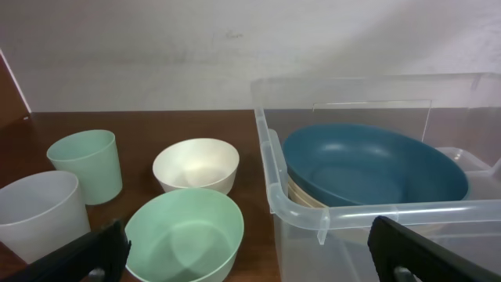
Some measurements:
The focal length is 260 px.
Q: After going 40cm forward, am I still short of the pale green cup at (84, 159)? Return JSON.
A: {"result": false}
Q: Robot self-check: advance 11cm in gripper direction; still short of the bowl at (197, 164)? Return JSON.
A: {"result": true}
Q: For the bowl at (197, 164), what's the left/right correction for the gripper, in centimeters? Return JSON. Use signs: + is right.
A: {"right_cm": -8.5}
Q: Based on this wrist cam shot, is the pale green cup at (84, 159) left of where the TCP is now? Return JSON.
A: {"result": true}
